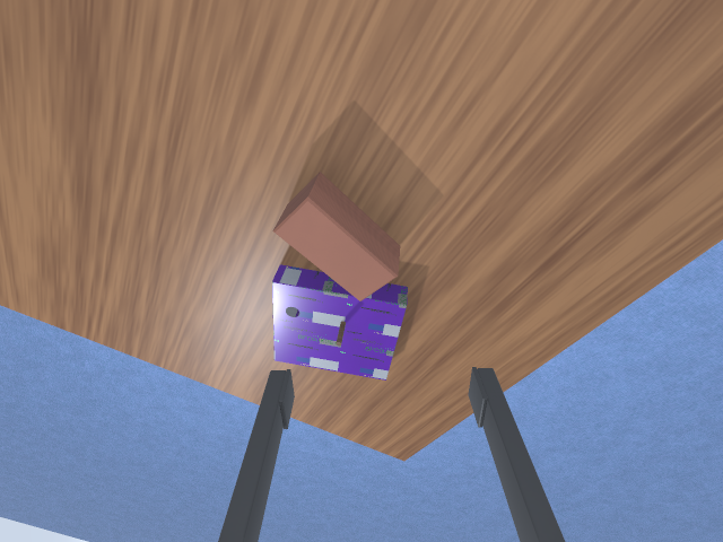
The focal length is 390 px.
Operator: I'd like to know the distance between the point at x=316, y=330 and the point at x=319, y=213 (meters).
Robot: 0.12 metres
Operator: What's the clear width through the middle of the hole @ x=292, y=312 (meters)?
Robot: 0.01 metres
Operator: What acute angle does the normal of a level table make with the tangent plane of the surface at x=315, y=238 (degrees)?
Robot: 90 degrees
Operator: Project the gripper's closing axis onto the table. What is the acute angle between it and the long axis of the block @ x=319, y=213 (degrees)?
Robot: 46 degrees
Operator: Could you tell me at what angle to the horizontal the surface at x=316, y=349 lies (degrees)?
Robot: 0 degrees
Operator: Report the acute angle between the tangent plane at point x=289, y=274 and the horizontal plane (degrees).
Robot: 90 degrees
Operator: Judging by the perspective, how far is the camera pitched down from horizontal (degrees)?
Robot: 51 degrees
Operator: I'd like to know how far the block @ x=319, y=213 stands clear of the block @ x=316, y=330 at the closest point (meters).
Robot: 0.01 metres
